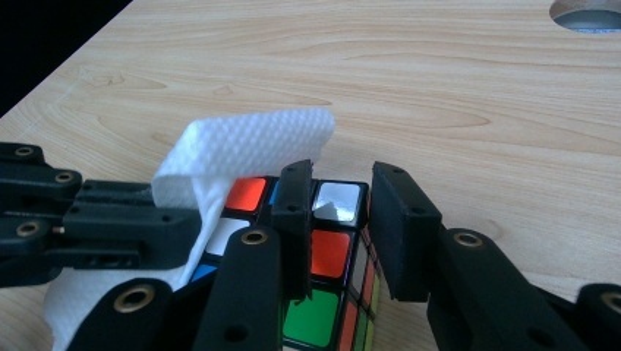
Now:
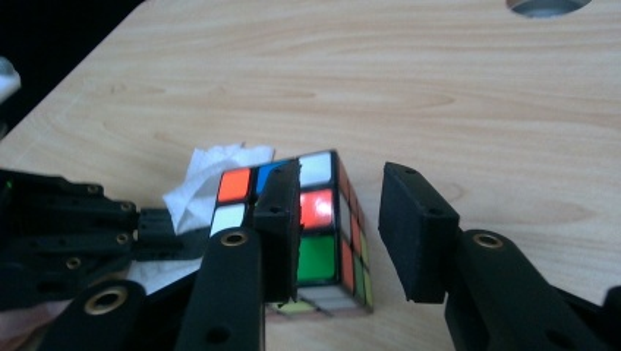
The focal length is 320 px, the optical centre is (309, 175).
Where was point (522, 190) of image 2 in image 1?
[573, 236]
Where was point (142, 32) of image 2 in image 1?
[145, 20]
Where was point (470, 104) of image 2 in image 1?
[510, 128]
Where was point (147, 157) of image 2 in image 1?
[143, 159]
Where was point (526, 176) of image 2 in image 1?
[578, 219]
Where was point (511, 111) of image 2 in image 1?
[558, 140]
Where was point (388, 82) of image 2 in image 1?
[415, 95]
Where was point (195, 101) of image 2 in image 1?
[198, 101]
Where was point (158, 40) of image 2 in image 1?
[162, 30]
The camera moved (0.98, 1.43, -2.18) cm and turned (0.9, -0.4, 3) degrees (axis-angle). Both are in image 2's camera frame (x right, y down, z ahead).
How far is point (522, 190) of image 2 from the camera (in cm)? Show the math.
Match in image 1: (573, 236)
Lens distortion: small
With the camera's turn undone = (573, 236) rotated by (-0.9, 0.4, -3) degrees = (581, 227)
Shift in x = 581 - 522 = 59 px
Pixels from centre = 581 - 309 = 272 px
Depth = (focal length * move right - pixels from centre * move ahead) / shift = (320 * 0.98 - 272 * (-2.18)) / 59 = (313.6 - (-592.96)) / 59 = 906.56 / 59 = 15.4 cm
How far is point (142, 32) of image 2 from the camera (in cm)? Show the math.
Match in image 1: (145, 20)
Lens distortion: small
With the camera's turn undone = (145, 20) rotated by (-0.9, 0.4, -3) degrees = (141, 35)
Shift in y = 35 - 32 = 3 px, too small to triangulate
Estimated depth: about 44.7 cm
